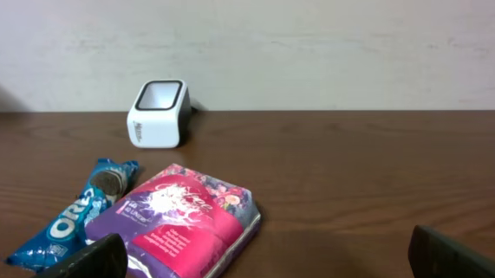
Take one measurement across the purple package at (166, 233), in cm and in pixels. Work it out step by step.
Real size ≈ 12.0 cm
Opposite edges: (134, 274), (213, 177)
Size in the image = sqrt((213 - 134)^2 + (274 - 177)^2) = 125 px
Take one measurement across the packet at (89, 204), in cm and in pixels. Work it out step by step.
Real size ≈ 17.4 cm
Opposite edges: (30, 268), (130, 161)
Size in the image = sqrt((130 - 30)^2 + (268 - 161)^2) = 146 px
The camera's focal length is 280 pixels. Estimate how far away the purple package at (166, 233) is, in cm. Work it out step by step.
Depth = focal length * real size / size in the image = 280 * 12.0 / 125 = 26.9 cm
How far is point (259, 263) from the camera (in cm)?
28.1
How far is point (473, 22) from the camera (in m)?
0.498
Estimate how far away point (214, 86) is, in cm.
58.9
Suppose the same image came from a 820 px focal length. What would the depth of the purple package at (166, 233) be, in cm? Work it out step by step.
Depth = focal length * real size / size in the image = 820 * 12.0 / 125 = 78.7 cm
